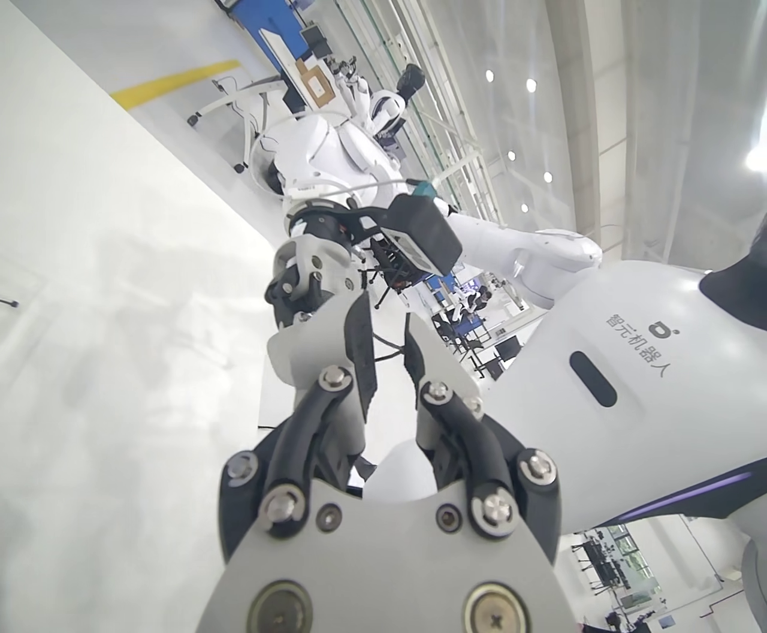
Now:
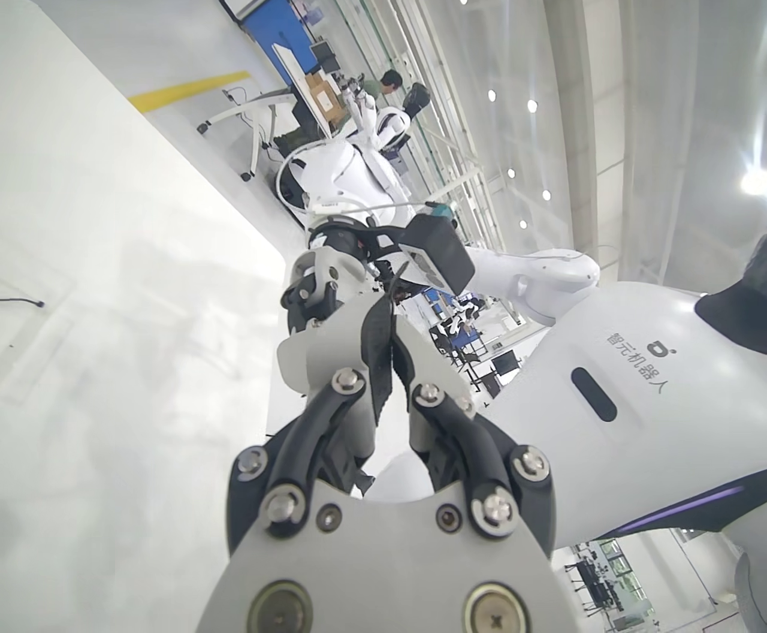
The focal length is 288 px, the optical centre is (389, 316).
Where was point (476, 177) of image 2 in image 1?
[476, 160]
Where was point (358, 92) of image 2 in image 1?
[350, 75]
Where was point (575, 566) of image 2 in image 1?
[582, 546]
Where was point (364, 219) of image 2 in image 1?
[345, 201]
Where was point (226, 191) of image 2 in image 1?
[218, 183]
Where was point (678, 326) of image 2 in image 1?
[682, 305]
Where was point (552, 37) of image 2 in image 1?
[549, 13]
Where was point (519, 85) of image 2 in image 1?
[517, 64]
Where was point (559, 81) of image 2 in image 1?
[558, 59]
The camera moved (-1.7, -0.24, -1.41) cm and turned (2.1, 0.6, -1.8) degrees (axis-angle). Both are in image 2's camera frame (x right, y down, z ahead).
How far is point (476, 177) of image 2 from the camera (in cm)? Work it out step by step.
In image 1: (476, 160)
Lens distortion: small
Without the rotation = (476, 160) rotated by (-2.1, -0.6, 1.8) degrees = (476, 177)
Disparity in x = 476 − 476 = 0 px, too small to triangulate
Depth ≈ 564.3 cm
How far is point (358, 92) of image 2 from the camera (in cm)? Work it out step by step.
In image 1: (350, 75)
Lens distortion: too large to triangulate
Depth ≈ 201.9 cm
